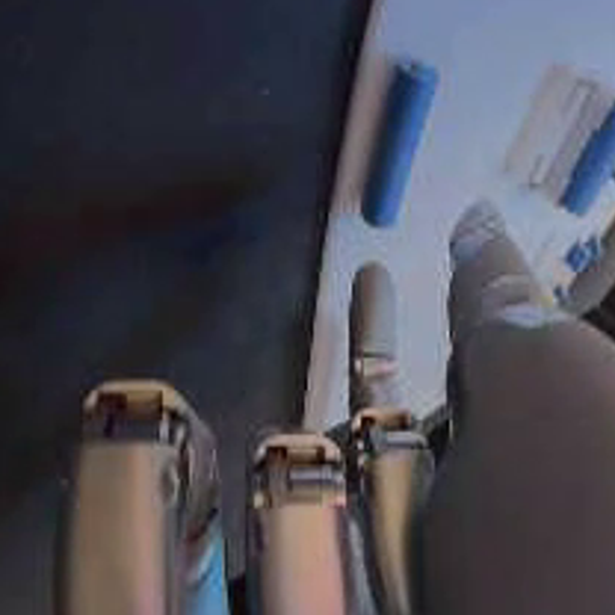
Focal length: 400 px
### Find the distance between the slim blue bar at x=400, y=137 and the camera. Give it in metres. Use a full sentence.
The camera is separated from the slim blue bar at x=400, y=137 by 0.124 m.

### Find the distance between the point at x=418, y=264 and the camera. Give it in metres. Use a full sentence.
The camera is separated from the point at x=418, y=264 by 0.210 m.

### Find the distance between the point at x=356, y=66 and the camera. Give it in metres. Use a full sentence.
The camera is separated from the point at x=356, y=66 by 0.122 m.

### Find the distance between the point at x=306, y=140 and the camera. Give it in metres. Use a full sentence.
The camera is separated from the point at x=306, y=140 by 0.133 m.

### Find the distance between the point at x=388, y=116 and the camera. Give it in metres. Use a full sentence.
The camera is separated from the point at x=388, y=116 by 0.125 m.

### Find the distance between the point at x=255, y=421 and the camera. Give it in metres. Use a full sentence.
The camera is separated from the point at x=255, y=421 by 0.221 m.

